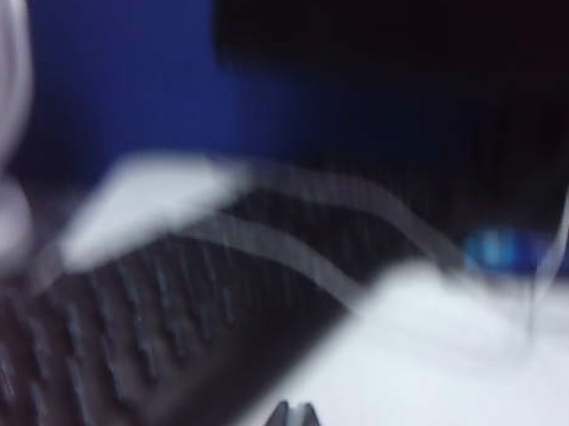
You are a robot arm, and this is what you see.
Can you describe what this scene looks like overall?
A dark keyboard runs diagonally across the view, with pale cables or straps draped over it and a white piece lying on top. A bright white surface fills the lower right, with a small shiny blue object near the right edge. The background is deep blue and black, and the tip of a dark gripper shows at the bottom.
What is the distance between the camera and the keyboard at <94, 340> in m? A rough figure will do.
Seen from the camera, the keyboard at <94, 340> lies at a depth of 0.28 meters.
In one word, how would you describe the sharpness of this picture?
Blurry
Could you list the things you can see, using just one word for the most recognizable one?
Keyboard
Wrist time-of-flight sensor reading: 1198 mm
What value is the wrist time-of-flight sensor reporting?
1198 mm
How far should you strafe to line up with the keyboard at <94, 340> in m? A rough figure will do.
The arm's lateral step to align the jaws with the keyboard at <94, 340> is 0.12 meters left.
